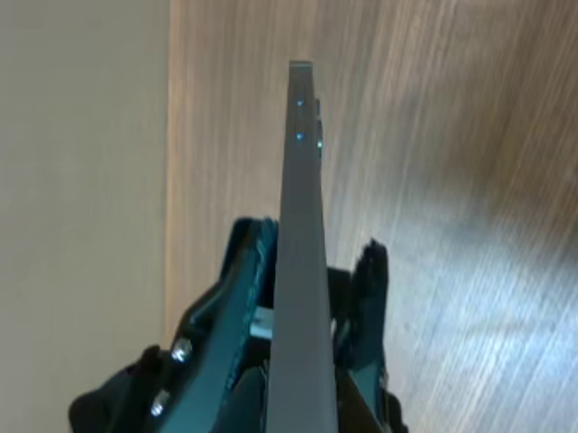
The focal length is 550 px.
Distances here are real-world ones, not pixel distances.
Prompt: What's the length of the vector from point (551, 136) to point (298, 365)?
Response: I'd say 26.1 cm.

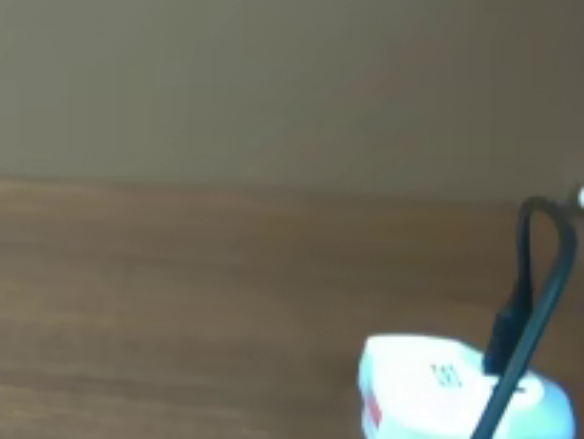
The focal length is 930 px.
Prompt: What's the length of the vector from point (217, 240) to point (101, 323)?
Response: I'd say 12.3 cm.

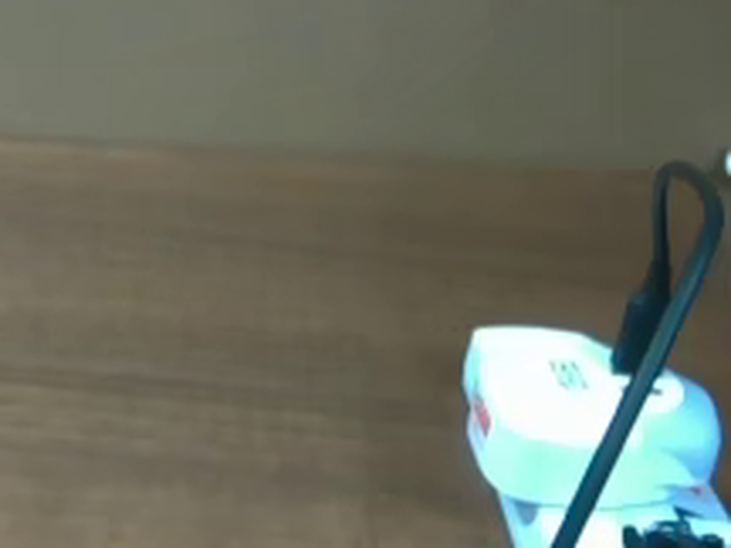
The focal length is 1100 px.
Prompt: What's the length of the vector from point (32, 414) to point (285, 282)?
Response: I'd say 14.9 cm.

